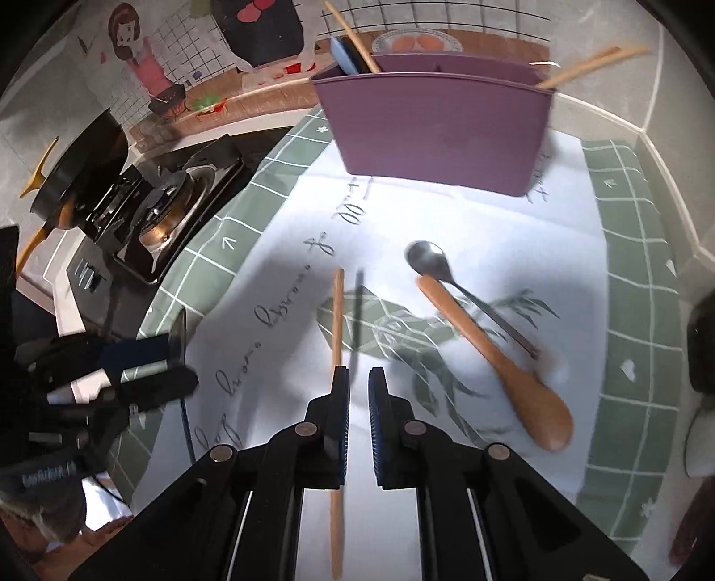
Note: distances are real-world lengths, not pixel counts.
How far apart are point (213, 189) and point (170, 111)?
0.500 meters

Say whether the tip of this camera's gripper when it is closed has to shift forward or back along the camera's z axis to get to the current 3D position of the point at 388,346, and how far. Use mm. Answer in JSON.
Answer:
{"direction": "forward", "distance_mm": 41}

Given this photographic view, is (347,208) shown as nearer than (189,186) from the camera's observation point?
Yes

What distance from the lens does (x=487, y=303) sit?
0.545ft

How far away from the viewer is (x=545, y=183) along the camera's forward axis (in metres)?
0.197

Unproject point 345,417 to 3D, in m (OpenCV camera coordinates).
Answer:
(-0.004, 0.039, 0.088)

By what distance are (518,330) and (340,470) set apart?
0.141m

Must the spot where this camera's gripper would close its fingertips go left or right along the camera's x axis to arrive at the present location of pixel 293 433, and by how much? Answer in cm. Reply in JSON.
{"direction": "left", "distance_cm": 2.0}

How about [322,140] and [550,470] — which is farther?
[322,140]

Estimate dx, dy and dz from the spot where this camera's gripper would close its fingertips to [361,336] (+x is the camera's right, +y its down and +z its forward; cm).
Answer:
(0.2, -1.5, 4.8)

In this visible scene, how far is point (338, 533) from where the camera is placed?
12.1cm

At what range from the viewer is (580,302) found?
147 millimetres

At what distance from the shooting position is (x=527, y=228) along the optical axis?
18.2 cm

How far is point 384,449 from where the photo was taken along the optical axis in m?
0.074

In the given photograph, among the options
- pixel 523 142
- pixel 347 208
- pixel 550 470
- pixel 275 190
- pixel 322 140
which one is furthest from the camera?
pixel 322 140

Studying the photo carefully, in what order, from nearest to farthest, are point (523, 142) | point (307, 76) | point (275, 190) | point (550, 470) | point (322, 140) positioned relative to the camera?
point (550, 470)
point (523, 142)
point (275, 190)
point (322, 140)
point (307, 76)

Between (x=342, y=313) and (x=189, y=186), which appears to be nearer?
(x=342, y=313)

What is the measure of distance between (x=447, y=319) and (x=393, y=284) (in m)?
0.045

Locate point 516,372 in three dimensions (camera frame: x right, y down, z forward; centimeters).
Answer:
(9.4, 4.0, 13.8)

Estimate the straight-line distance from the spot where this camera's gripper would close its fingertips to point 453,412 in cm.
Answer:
6.1

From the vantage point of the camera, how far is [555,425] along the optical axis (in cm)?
11.5

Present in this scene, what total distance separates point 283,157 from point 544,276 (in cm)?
28.9

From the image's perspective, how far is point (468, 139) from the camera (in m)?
0.169

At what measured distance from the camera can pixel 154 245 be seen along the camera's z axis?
0.953ft

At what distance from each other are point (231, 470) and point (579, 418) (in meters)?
0.183

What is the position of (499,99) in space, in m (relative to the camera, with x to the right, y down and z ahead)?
(0.096, -0.137, 0.128)

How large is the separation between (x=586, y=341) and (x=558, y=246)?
7.7 centimetres
